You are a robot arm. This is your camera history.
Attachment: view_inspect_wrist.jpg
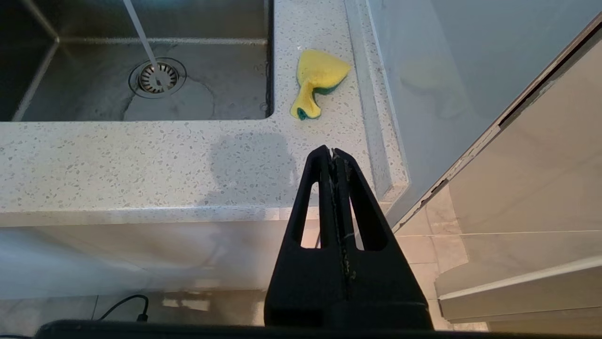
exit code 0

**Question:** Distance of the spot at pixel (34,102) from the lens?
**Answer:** 57.2 centimeters

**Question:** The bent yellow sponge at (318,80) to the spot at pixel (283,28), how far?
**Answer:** 11.8 centimeters

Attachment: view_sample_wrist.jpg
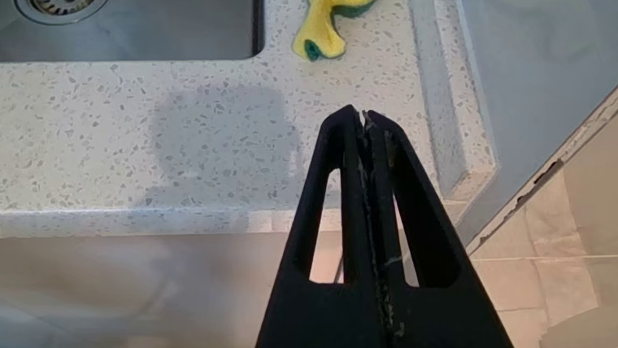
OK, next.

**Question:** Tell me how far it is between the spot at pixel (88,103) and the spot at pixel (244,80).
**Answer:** 9.1 centimeters

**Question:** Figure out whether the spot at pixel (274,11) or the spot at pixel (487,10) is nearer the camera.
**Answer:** the spot at pixel (487,10)

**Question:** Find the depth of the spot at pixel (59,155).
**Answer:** 28.6 centimeters

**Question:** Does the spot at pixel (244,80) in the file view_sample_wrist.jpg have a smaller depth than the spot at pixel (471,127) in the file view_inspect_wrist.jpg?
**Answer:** no

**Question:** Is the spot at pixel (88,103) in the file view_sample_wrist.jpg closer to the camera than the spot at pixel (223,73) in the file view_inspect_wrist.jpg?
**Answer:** yes

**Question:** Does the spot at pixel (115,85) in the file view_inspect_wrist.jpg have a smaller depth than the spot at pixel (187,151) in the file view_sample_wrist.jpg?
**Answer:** no

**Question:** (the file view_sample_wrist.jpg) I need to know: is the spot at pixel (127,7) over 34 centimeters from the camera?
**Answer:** yes

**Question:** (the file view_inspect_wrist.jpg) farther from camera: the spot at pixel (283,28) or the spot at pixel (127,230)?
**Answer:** the spot at pixel (283,28)

